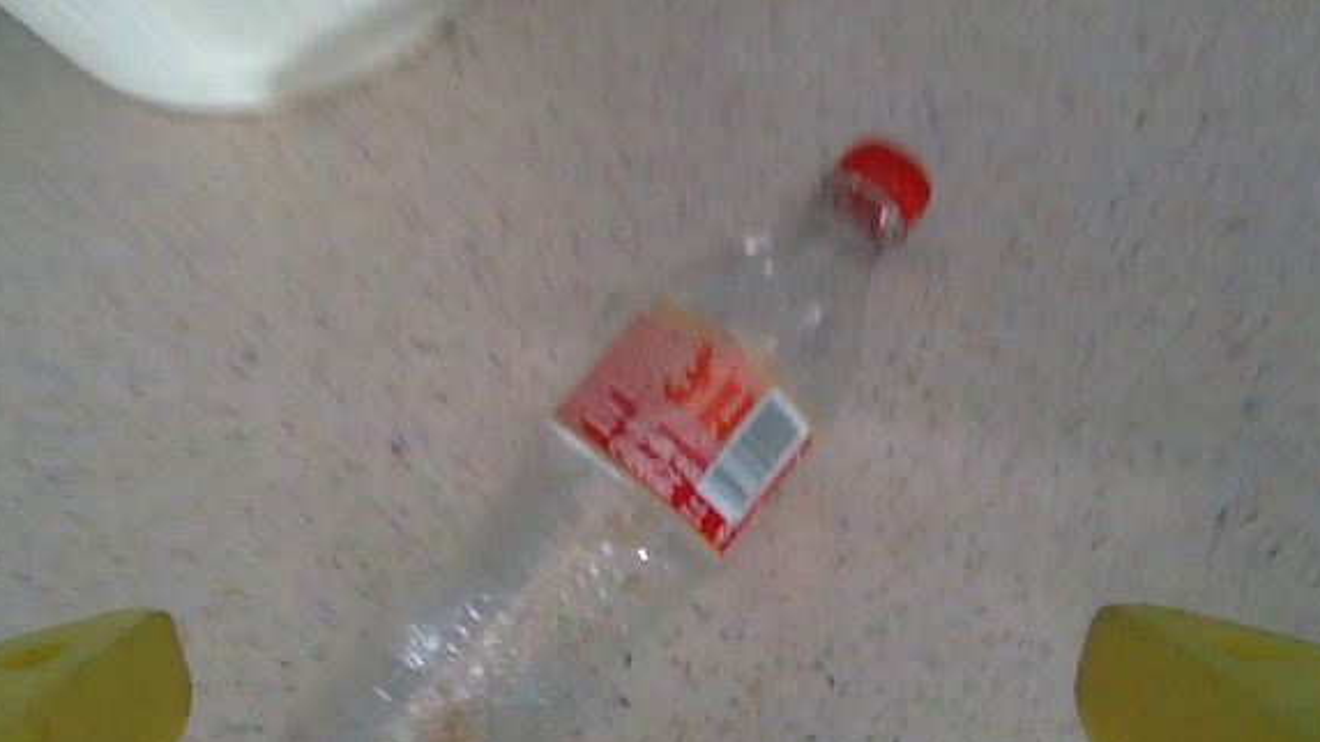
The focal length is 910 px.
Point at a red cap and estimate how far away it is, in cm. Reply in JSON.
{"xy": [876, 160], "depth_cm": 26.7}
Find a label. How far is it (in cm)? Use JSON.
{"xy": [687, 413], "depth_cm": 22.9}
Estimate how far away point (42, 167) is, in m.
0.344
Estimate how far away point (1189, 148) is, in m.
0.304
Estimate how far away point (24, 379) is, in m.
0.316
